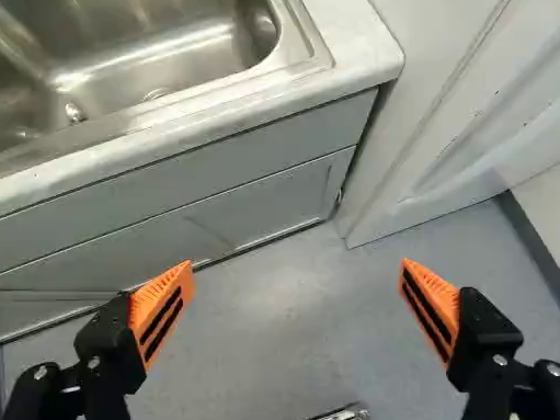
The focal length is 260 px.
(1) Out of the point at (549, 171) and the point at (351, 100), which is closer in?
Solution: point at (351, 100)
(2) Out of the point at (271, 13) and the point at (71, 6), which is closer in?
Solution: point at (271, 13)
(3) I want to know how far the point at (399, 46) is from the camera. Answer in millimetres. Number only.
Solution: 347
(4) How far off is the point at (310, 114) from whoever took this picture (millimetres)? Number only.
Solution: 389
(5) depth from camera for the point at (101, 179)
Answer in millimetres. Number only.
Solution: 361
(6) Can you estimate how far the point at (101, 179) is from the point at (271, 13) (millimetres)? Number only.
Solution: 346
